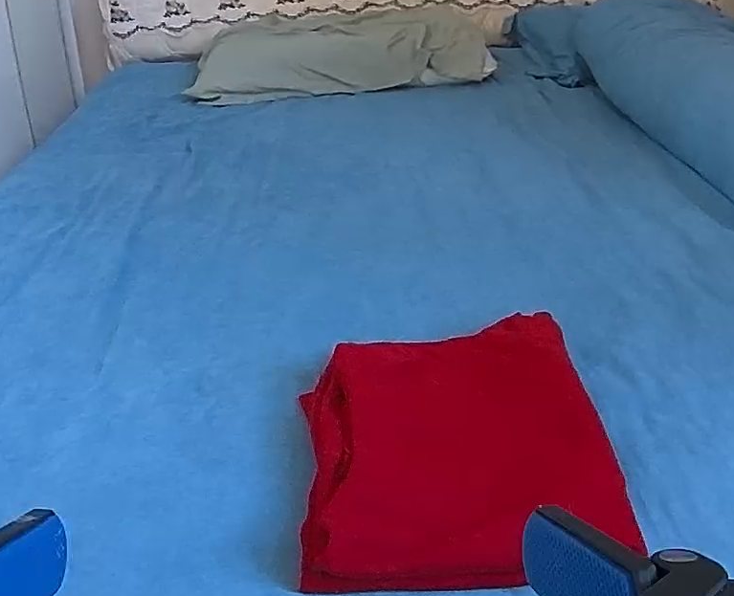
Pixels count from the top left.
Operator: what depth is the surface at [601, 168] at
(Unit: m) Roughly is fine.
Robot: 1.0 m or so.
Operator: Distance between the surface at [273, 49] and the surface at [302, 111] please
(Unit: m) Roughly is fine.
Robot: About 0.2 m apart.
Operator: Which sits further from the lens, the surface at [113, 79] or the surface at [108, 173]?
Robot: Farther: the surface at [113, 79]
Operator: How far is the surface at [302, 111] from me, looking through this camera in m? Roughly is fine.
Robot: Depth: 1.3 m.
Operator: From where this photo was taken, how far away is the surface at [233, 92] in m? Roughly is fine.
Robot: It's 1.4 m away.
